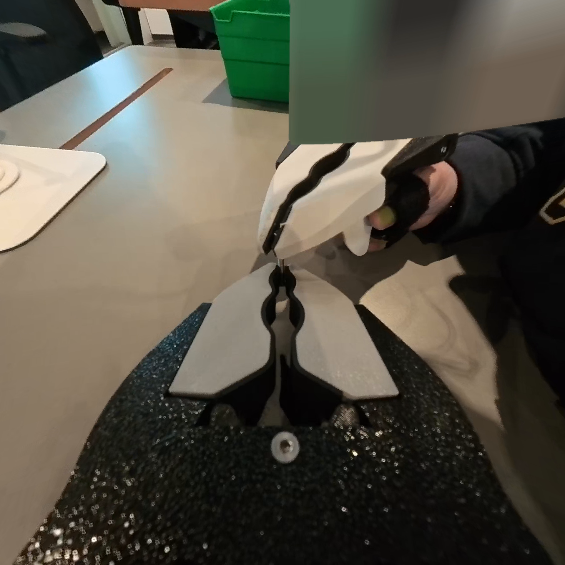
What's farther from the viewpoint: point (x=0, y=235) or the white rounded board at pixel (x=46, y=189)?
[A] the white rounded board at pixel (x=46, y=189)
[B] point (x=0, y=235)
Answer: A
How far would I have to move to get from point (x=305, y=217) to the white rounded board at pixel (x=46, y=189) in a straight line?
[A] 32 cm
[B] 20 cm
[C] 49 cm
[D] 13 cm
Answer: A
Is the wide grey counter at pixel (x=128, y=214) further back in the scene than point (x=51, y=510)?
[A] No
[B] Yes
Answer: B
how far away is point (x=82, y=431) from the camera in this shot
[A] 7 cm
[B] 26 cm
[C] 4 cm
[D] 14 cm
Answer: D
